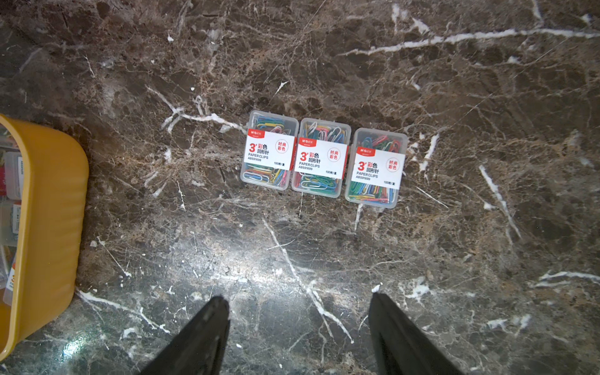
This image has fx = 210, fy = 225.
> Estimate how much forward motion is left before the fingertips draw even with the marble at (473, 76). Round it.
0.18 metres
> If you want to line up with the yellow storage box at (55, 160), is it a left or a right move?
Left
> How should the TCP move vertically in its camera image, up or down, to point straight at the marble at (473, 76)?
Up
> Gripper needs to go left or right to reach the marble at (473, 76)?
Right
